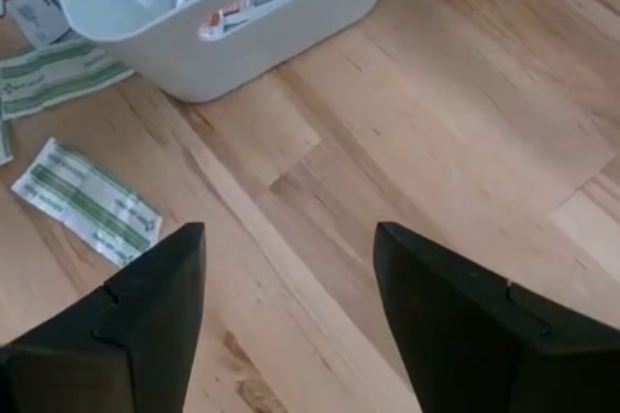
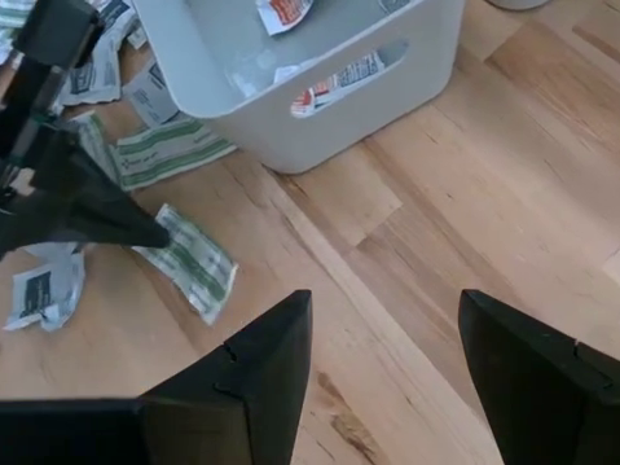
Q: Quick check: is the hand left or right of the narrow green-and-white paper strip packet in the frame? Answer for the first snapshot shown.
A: Right.
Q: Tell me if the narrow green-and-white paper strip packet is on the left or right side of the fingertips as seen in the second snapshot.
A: Left.
